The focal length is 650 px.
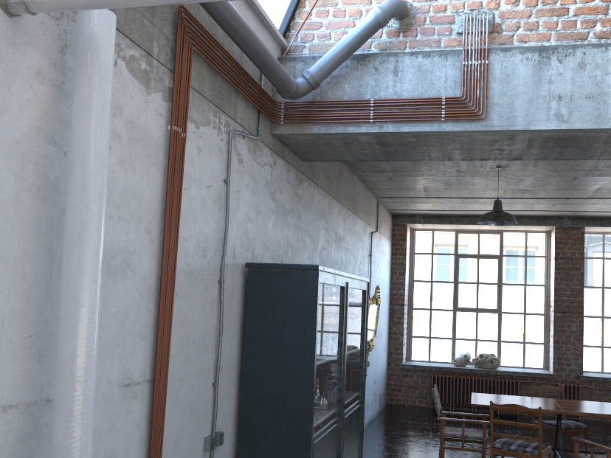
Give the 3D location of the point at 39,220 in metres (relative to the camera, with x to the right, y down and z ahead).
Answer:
(-1.07, -0.03, 2.68)

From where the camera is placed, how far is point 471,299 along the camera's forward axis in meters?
13.8

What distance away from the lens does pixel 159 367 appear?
142 inches

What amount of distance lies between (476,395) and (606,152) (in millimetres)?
3997

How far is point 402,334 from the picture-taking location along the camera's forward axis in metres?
13.3

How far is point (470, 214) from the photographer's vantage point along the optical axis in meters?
13.0

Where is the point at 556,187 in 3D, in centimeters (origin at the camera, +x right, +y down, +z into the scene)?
(379, -62, 980)

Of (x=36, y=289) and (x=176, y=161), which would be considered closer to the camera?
(x=36, y=289)

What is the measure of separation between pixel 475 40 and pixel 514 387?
885 cm

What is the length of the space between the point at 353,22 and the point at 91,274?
3.83 m

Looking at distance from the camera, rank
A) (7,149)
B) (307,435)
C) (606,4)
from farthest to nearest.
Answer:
(606,4) > (307,435) > (7,149)

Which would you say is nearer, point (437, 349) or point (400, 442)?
point (400, 442)

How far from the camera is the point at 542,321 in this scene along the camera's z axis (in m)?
13.4

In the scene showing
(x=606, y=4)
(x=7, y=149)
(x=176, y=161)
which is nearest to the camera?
(x=7, y=149)

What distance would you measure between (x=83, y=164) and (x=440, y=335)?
12.2m

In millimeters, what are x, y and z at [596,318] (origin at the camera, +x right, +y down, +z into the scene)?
(5930, 1818, 13124)

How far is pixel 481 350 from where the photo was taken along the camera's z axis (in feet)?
44.7

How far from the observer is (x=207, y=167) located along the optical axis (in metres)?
4.31

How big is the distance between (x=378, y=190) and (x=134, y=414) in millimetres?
7844

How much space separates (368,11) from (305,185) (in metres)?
1.87

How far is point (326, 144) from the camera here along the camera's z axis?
587 cm

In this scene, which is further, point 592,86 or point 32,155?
point 592,86

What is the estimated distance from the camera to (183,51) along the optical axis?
3849 millimetres
